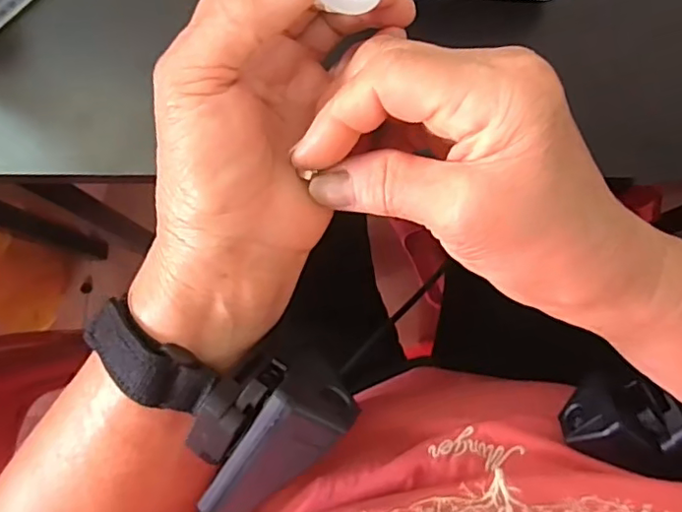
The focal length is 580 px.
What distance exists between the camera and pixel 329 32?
249mm

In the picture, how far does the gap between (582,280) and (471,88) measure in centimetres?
7.3

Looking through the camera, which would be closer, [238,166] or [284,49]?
[238,166]

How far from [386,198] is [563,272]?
0.06 meters

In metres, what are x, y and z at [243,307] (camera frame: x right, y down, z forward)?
(-0.037, 0.018, 0.226)

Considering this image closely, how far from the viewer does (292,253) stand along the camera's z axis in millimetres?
226

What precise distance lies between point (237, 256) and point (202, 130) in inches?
1.90

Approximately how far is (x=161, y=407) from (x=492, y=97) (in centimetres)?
16.6

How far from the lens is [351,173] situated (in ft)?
0.70

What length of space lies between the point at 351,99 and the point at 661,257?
4.70 inches

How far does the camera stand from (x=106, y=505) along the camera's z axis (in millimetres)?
248

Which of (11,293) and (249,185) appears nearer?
(249,185)

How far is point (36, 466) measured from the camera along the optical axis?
0.830 ft

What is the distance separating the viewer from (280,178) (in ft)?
0.71

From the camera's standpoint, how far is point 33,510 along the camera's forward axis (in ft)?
0.82

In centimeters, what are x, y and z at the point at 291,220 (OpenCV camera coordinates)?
(-1.9, -1.5, 21.9)

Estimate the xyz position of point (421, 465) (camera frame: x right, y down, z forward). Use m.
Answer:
(0.036, 0.091, 0.272)

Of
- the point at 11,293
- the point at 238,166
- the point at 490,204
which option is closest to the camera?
the point at 490,204

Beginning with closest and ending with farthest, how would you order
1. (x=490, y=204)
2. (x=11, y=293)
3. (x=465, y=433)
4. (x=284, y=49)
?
(x=490, y=204) → (x=284, y=49) → (x=465, y=433) → (x=11, y=293)

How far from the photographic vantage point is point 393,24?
22.4 cm

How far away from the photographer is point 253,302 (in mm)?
226

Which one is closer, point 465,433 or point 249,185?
point 249,185

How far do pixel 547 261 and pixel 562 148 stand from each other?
1.46 inches
